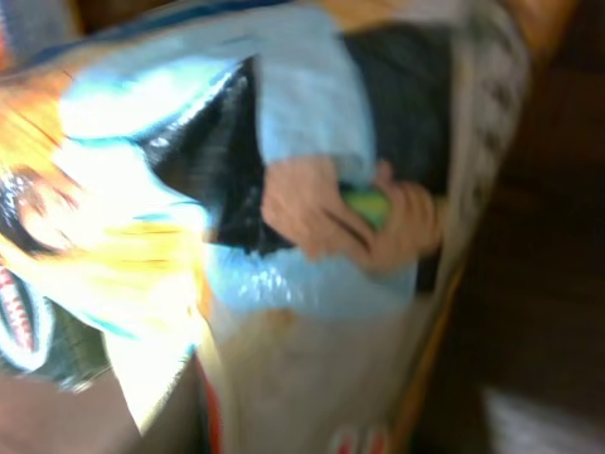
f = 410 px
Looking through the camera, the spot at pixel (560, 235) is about 3 in away.
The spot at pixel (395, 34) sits 2 in from the camera.
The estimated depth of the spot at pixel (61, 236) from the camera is 3 in.
